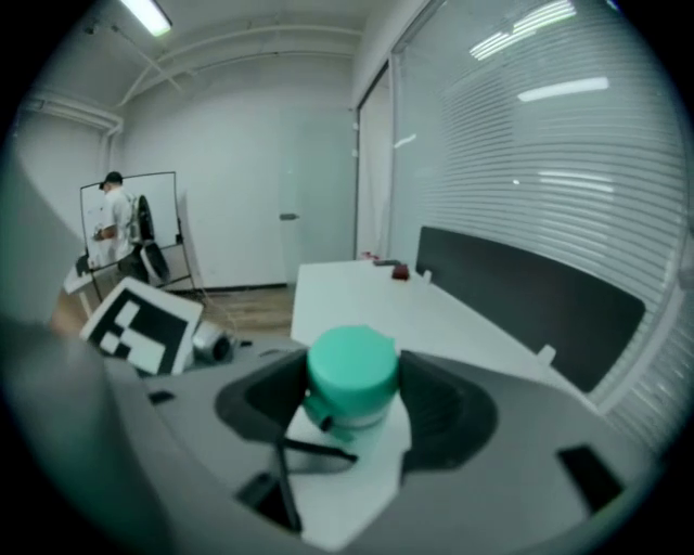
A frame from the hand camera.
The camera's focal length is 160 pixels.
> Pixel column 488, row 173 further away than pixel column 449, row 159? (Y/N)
N.
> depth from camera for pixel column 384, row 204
About 2234 mm.
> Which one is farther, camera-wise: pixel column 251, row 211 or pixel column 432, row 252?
Pixel column 251, row 211.
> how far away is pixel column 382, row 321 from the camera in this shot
About 479 mm.
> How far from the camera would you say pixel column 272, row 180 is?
About 1792 mm.
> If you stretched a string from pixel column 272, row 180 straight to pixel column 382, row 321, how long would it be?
About 2151 mm.
